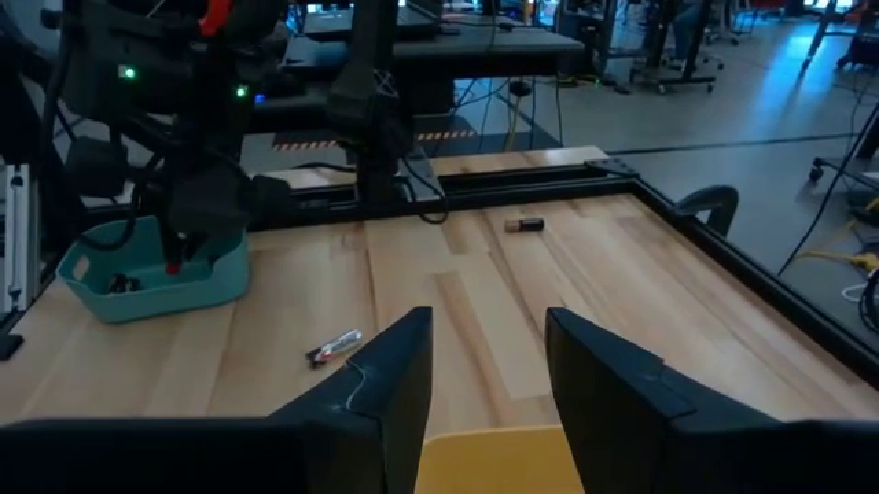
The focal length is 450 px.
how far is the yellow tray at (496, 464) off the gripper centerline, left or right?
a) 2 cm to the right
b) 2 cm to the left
a
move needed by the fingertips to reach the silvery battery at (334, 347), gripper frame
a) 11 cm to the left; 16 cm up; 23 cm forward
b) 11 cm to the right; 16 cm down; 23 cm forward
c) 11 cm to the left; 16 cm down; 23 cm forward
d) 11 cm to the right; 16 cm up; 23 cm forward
c
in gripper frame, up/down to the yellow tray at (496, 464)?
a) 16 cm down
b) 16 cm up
a
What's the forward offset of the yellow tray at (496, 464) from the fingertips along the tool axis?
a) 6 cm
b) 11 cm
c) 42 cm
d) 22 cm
b
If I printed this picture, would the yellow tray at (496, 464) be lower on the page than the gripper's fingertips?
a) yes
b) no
a
